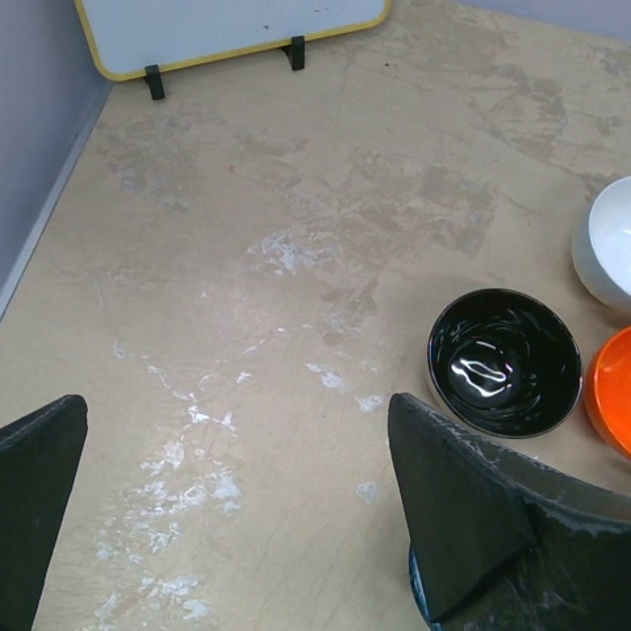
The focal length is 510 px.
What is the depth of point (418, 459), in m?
0.12
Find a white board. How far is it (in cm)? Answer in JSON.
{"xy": [133, 36], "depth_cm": 46.8}
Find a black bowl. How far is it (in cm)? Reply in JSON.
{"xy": [504, 362], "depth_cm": 40.6}
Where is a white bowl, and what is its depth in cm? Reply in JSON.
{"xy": [627, 237], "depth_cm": 43.2}
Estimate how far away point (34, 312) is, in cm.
44.2
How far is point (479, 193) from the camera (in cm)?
47.9
